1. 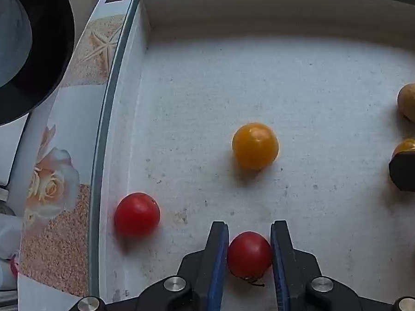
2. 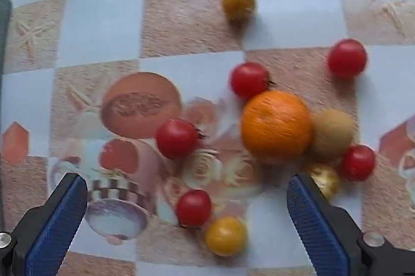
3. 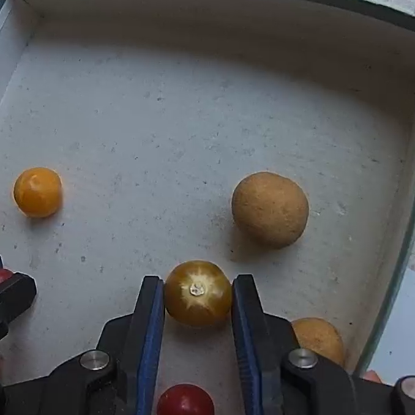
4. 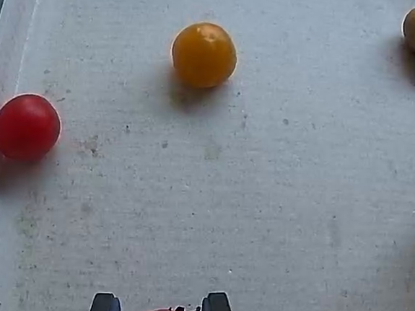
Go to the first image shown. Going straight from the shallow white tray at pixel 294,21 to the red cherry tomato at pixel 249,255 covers 145 millimeters.
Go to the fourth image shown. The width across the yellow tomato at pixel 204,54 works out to 22 millimeters.
